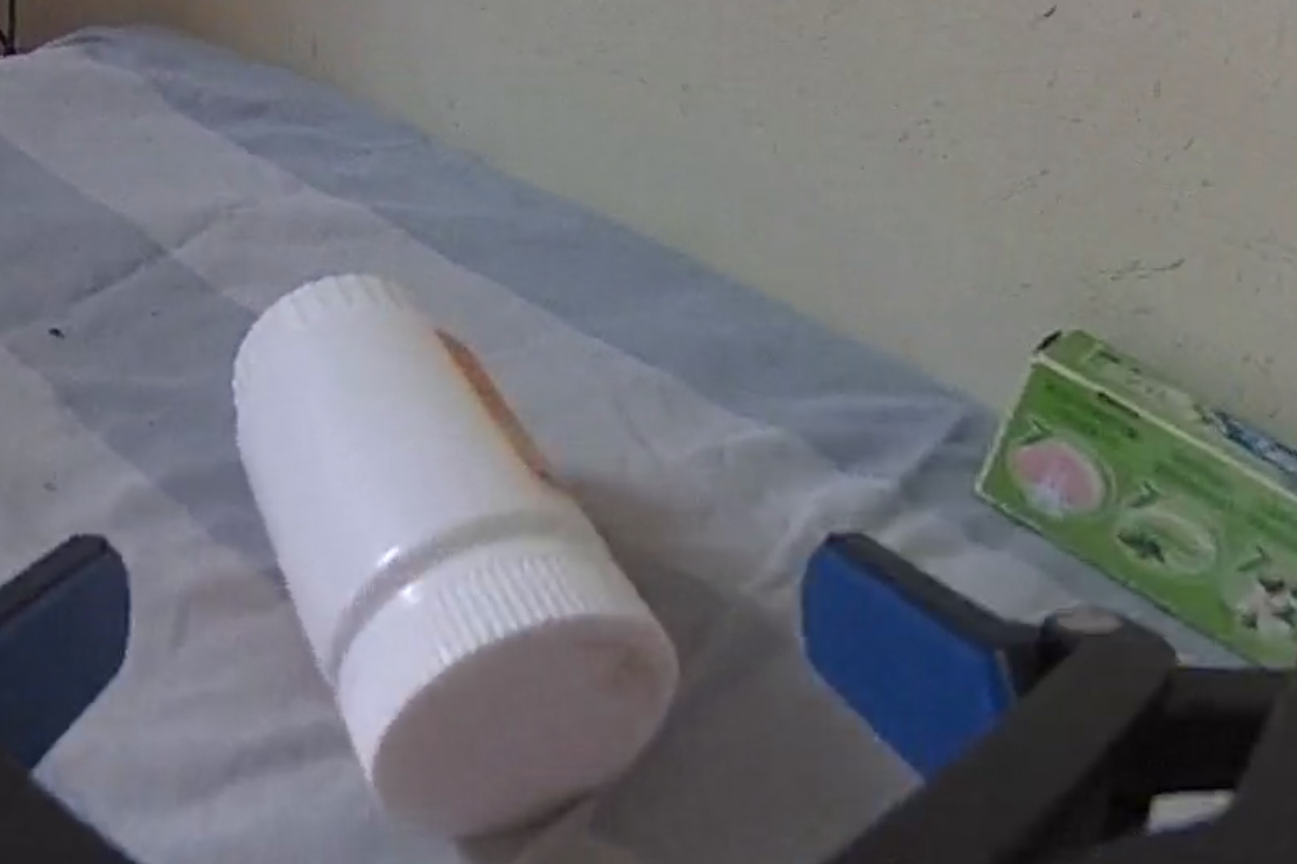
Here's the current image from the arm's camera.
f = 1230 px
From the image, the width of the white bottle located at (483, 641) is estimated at 4.2 cm.
